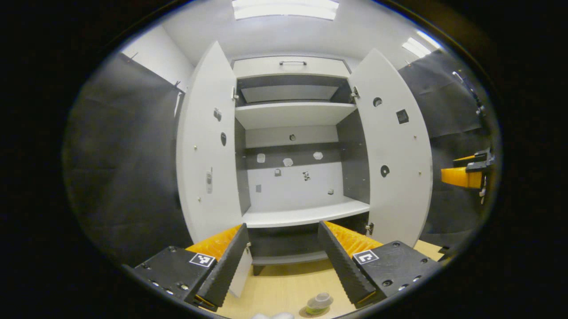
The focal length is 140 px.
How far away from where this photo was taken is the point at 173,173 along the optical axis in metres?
0.822

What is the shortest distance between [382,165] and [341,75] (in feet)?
1.468

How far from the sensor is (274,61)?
455 millimetres

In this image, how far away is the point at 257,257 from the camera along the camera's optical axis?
1.460ft

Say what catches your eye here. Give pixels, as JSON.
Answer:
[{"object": "table", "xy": [284, 287]}, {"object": "bottle", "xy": [319, 302]}]

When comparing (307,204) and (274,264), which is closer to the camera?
(274,264)

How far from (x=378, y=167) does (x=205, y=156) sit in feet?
1.625

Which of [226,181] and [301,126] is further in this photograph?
[301,126]

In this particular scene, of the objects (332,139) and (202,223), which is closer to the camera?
(202,223)

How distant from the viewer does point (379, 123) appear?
14.33 inches

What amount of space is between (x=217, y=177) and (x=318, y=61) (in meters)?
0.650

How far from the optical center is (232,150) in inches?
16.29

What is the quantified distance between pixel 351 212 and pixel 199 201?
464 millimetres

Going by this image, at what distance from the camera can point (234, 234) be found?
0.390 ft

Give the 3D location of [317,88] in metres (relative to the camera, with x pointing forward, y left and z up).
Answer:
(0.588, -0.167, 0.398)

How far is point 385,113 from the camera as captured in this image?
32.2 cm

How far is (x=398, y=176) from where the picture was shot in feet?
0.990

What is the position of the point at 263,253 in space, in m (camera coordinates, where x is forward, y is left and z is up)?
(0.483, 0.085, -0.445)
